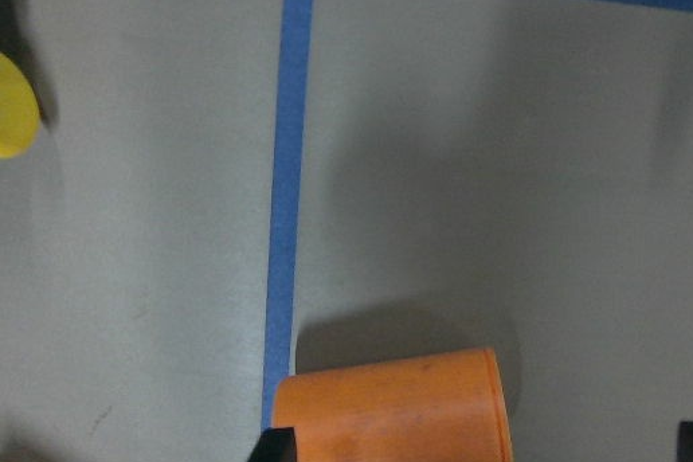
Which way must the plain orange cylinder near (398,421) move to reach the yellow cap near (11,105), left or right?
Left
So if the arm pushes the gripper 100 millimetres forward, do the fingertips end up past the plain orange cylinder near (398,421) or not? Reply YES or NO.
YES
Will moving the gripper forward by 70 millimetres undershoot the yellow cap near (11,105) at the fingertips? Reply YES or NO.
NO
